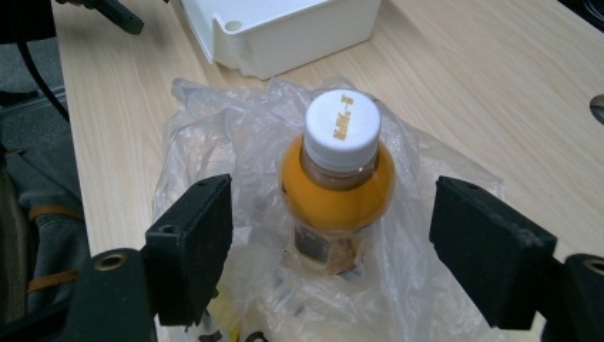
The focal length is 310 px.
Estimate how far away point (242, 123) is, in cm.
20.8
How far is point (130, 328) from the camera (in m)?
0.047
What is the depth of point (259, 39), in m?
0.292
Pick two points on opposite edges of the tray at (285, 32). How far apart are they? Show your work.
Actual size: about 19.6 cm
Opposite edges: (197, 39), (366, 39)
Apparent size = 366 - 197 = 169 px
